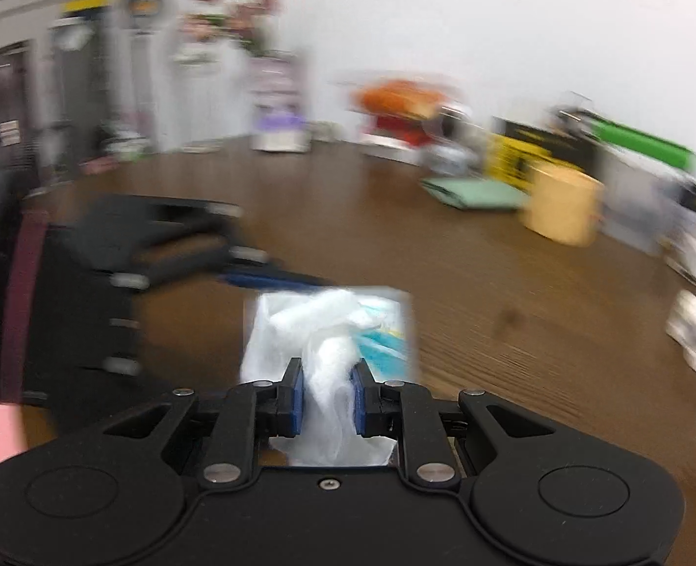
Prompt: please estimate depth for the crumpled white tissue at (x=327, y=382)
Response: 12.4 cm.

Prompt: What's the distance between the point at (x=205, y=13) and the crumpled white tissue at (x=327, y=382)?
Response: 111.0 cm.

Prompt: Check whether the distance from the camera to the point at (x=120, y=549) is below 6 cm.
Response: Yes.

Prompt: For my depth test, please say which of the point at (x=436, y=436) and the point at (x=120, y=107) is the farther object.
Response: The point at (x=120, y=107).

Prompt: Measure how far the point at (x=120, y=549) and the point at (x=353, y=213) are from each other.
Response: 43.3 cm.

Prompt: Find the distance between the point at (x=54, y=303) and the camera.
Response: 12.2 cm.

